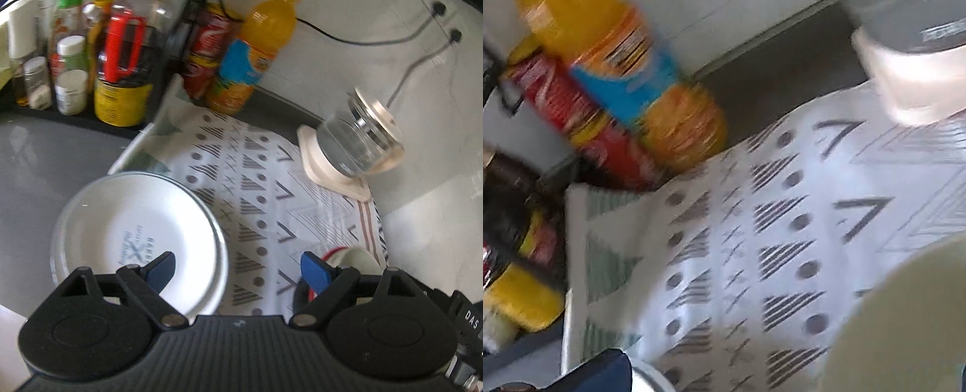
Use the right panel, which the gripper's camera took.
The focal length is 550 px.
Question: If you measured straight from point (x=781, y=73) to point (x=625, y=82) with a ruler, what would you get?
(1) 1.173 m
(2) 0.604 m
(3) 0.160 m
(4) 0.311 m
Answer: 3

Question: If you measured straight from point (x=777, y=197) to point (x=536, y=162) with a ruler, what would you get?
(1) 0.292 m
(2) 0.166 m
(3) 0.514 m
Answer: 1

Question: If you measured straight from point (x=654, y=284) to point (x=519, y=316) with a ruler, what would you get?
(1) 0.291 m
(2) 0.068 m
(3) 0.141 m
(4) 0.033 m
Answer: 3

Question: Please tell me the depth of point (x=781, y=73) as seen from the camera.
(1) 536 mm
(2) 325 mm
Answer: 1

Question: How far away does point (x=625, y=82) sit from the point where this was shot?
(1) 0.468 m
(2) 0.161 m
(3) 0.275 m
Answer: 1

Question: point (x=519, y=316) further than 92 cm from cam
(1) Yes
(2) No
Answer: 2

